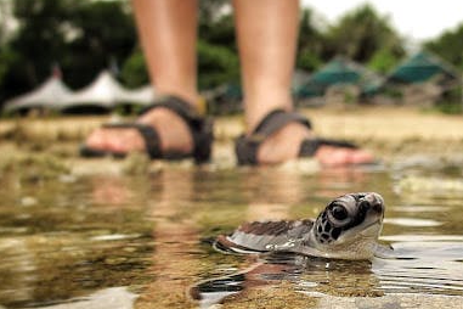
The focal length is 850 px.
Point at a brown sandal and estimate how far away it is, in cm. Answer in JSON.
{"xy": [154, 140], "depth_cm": 139.4}
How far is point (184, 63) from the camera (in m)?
1.423
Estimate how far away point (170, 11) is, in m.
1.379
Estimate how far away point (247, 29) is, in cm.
134.0
